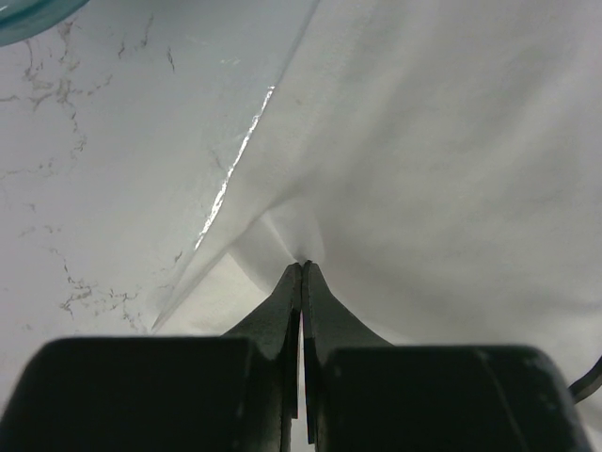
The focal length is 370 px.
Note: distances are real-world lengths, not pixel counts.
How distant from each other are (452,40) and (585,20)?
0.048 meters

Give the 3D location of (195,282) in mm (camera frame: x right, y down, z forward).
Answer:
(-58, 28, 192)

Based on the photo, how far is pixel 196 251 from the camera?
0.186 meters

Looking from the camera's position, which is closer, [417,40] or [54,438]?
[54,438]

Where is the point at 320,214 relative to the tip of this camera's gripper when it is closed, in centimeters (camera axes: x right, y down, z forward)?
(0.8, -2.5, 2.4)

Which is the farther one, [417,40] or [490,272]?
[490,272]

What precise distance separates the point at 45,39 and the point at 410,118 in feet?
0.522

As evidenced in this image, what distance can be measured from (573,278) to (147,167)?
0.688ft

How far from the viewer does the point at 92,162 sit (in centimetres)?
17.3

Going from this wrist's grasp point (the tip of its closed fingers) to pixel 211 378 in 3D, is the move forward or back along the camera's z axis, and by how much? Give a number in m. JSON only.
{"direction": "back", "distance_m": 0.118}

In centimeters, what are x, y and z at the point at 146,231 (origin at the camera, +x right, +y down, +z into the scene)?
(-8.0, 0.2, 18.4)

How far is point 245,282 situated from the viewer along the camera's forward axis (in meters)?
0.190

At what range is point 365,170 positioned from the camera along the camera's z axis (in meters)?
0.165

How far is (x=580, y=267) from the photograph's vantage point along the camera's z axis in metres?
0.173

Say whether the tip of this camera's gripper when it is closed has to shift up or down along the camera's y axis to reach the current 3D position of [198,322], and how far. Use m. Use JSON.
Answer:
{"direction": "down", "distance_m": 0.033}

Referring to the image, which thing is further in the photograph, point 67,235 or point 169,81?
point 67,235

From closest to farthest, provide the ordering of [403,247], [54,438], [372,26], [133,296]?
[54,438]
[372,26]
[403,247]
[133,296]

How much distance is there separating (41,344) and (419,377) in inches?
9.99

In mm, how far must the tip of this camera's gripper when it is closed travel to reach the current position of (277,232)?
36

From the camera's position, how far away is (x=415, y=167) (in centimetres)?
16.3

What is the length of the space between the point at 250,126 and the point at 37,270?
143 millimetres

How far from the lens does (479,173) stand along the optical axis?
16.1cm

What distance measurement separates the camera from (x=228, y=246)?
183 mm

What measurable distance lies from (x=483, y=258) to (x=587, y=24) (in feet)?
0.333

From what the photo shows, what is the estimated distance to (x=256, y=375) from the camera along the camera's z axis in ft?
0.135

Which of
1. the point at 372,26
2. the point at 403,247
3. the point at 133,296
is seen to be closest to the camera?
the point at 372,26

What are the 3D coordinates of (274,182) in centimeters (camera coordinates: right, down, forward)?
(-1.5, -2.1, 17.0)
